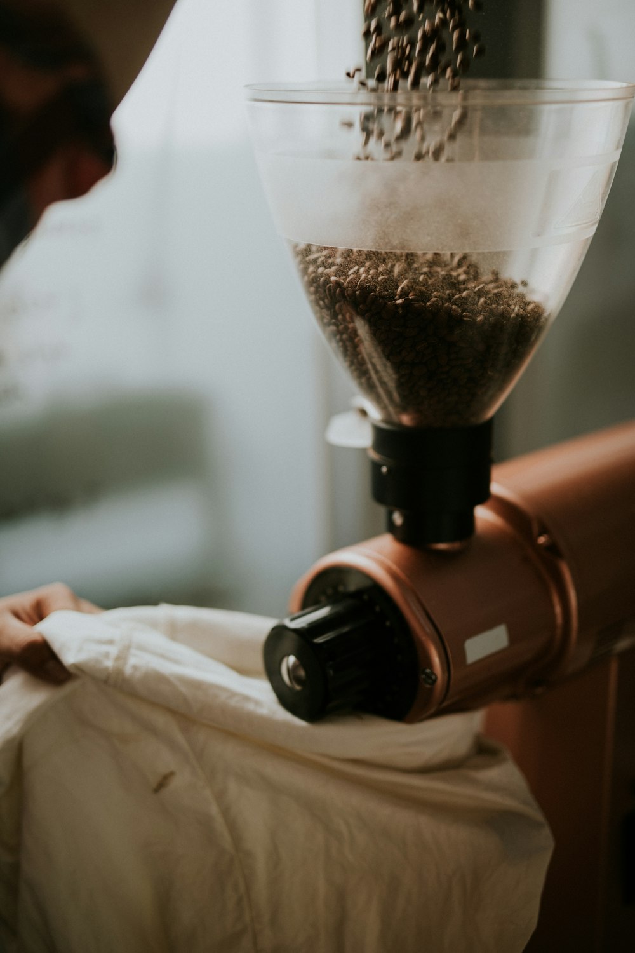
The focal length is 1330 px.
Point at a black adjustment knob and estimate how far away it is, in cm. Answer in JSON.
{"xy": [340, 659], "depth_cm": 66.7}
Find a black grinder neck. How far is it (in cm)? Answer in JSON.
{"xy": [430, 479], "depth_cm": 67.6}
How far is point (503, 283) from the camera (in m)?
0.620
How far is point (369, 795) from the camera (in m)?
0.696
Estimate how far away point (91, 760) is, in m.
0.670
